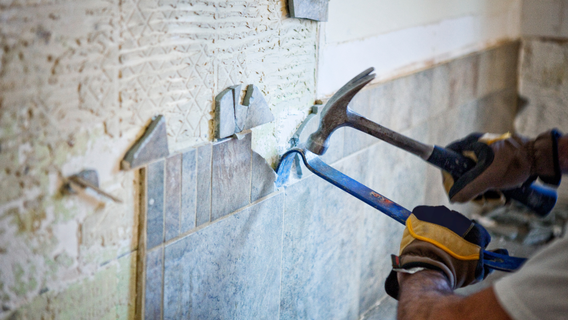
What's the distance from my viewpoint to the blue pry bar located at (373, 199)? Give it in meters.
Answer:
About 0.887 meters
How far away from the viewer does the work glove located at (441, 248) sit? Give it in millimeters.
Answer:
About 806 millimeters
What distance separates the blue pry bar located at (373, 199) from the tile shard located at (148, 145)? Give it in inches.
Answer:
About 12.1 inches
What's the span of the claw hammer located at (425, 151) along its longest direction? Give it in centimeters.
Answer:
About 33.9 centimeters
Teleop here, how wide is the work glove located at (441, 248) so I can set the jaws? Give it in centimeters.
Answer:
About 13.7 centimeters
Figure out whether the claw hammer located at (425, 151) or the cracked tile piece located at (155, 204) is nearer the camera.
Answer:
The cracked tile piece
